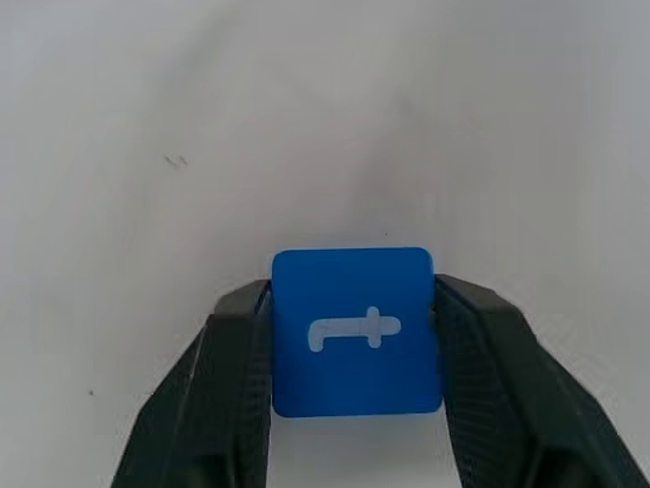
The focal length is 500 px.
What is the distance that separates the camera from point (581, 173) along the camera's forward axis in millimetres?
120

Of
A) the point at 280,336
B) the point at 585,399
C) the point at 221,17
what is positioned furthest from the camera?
the point at 221,17

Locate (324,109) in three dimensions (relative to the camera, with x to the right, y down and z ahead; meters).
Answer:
(0.000, -0.034, 0.127)

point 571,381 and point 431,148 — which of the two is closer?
point 571,381

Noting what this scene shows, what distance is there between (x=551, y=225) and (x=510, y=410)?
6.8 centimetres

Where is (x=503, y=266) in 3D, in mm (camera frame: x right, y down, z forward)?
(41, 5, 115)

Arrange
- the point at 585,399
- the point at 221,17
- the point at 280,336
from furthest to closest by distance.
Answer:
the point at 221,17 → the point at 280,336 → the point at 585,399

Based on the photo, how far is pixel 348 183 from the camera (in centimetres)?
12.1

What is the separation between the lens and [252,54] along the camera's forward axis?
0.132m

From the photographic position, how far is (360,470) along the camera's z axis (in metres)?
0.097

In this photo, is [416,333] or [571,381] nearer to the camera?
[571,381]

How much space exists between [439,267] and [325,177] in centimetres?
3.5

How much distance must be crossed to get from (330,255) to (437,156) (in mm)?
45

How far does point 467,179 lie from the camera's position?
0.121 m

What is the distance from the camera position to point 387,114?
0.126 m

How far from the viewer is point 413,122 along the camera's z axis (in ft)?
0.411

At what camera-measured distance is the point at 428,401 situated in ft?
0.299

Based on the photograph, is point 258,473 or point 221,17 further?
point 221,17

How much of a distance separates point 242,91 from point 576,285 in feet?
0.309

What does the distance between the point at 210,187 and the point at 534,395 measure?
8.7 centimetres

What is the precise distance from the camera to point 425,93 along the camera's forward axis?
12.7cm

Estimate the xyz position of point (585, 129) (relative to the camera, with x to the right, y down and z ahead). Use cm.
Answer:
(6.5, -2.9, 12.4)

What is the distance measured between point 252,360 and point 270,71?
0.086 metres
